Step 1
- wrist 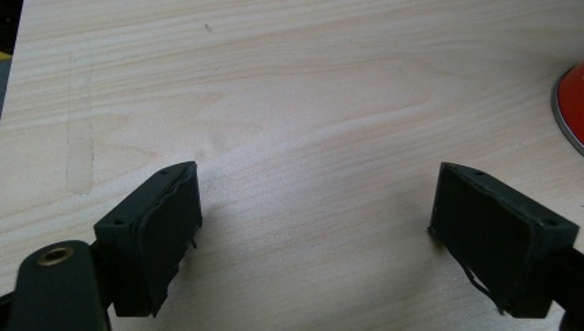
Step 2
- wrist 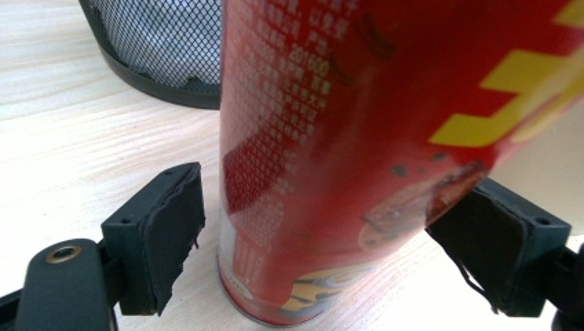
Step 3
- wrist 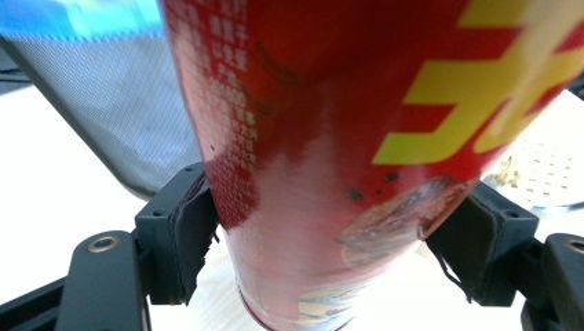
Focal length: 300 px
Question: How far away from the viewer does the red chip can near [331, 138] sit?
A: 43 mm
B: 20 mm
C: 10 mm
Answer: A

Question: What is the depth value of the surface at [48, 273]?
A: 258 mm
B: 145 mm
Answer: A

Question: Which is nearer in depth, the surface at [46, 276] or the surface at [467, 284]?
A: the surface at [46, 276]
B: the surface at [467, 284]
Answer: B

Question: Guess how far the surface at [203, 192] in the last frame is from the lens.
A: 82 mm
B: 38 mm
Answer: A

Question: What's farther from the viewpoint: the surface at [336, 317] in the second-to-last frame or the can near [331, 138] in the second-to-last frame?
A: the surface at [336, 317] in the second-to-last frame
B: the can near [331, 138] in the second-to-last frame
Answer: A

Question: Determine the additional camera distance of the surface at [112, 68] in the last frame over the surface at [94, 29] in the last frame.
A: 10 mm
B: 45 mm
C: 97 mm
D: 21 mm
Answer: B

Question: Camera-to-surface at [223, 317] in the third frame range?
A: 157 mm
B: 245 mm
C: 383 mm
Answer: B

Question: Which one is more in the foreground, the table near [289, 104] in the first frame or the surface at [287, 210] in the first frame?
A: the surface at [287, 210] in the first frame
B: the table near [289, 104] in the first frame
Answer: A

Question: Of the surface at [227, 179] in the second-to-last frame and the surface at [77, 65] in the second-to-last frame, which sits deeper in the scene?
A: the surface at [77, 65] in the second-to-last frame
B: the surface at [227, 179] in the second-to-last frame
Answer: A

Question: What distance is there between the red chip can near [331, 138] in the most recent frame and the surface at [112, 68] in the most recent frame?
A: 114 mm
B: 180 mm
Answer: B

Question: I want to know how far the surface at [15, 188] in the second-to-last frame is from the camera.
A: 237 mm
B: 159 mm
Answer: B

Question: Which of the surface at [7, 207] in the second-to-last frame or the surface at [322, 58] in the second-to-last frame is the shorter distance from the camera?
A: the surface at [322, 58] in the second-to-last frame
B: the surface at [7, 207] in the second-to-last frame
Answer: A

